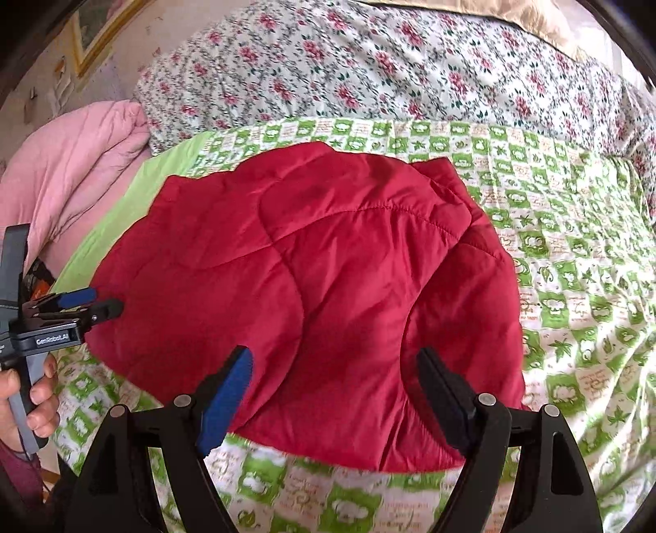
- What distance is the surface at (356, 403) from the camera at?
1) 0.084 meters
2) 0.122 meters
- 2) 0.122 meters
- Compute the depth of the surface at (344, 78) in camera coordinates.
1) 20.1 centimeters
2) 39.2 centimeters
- 2) 39.2 centimeters
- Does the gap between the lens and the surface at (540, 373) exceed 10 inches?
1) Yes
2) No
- 2) No
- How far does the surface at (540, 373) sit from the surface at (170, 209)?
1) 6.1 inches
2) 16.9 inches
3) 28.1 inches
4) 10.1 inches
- 2) 16.9 inches
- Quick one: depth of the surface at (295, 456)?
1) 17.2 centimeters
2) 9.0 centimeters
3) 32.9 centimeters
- 1) 17.2 centimeters
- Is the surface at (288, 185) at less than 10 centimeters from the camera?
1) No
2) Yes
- 1) No
